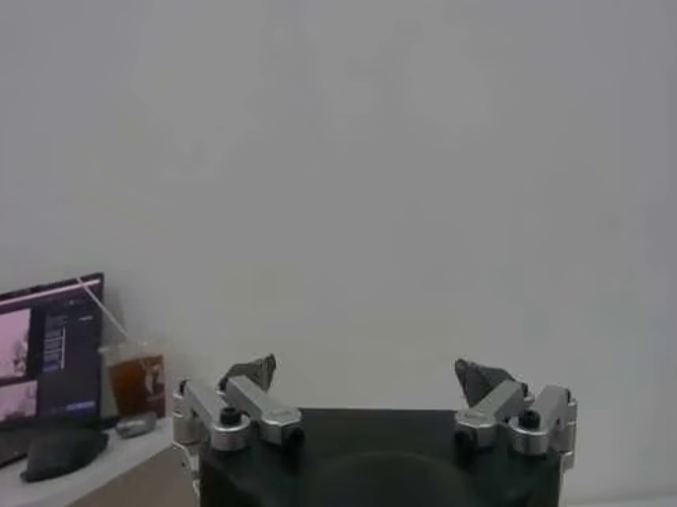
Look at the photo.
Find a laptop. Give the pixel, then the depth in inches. (18,358), 31.1 inches
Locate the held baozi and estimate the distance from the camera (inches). No held baozi in view, so I can't say.
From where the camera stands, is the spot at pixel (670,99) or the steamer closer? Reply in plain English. I'd need a view that shows the steamer, and this one doesn't.
